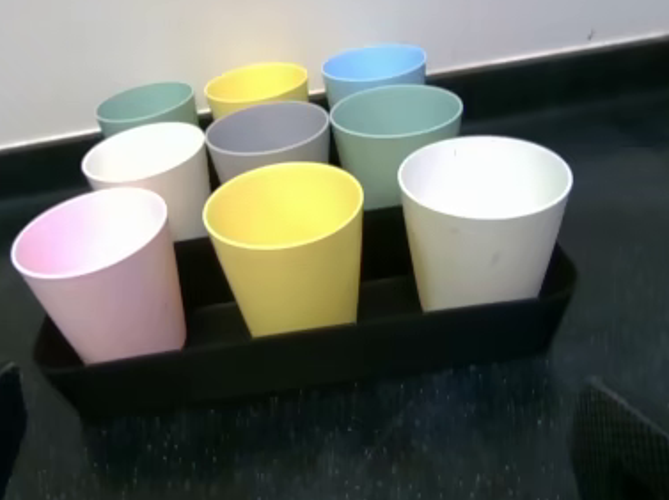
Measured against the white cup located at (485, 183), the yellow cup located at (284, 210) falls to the left in the image.
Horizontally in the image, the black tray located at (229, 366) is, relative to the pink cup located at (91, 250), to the right.
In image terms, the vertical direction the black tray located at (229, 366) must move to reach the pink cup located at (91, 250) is up.
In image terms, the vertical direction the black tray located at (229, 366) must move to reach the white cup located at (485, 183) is up.
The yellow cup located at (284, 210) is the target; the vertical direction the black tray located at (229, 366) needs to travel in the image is up.
